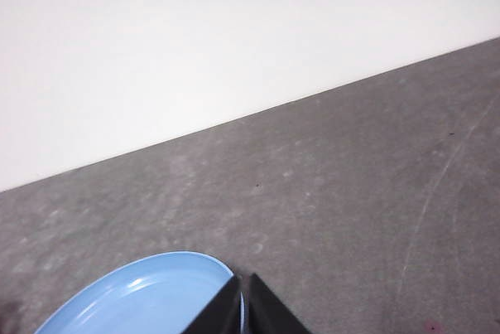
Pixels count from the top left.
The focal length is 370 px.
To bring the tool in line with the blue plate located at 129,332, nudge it left.
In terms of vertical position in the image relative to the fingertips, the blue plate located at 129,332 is further down.
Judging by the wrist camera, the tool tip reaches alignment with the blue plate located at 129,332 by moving down.
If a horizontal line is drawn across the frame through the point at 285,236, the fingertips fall below it.
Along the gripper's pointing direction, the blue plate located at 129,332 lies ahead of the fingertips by 15.3 centimeters.
